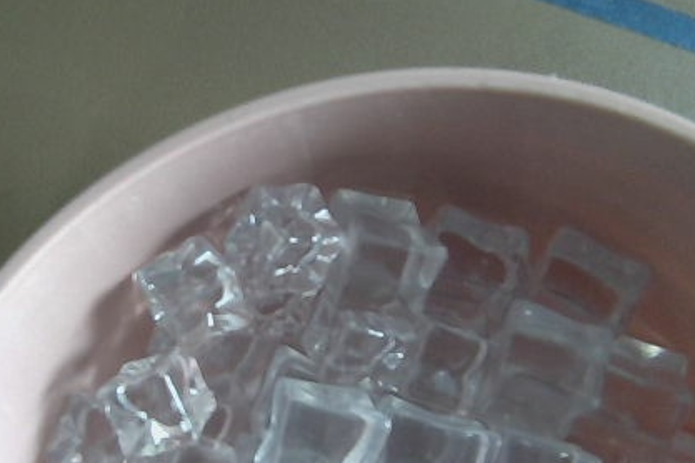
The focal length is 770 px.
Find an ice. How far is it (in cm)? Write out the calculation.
Position in the image: (594, 285)
Edge pixels: (543, 258), (633, 305)
Apparent size = sqrt((633 - 543)**2 + (305 - 258)**2) = 102 px
True size ~ 2.3 cm
Distance = focal length * true size / apparent size = 770 * 2.3 / 102 = 17.4 cm
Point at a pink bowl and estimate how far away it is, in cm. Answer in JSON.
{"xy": [539, 152], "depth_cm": 15.1}
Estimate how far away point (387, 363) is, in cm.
17.6
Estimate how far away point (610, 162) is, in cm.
14.6
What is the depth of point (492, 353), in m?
0.176
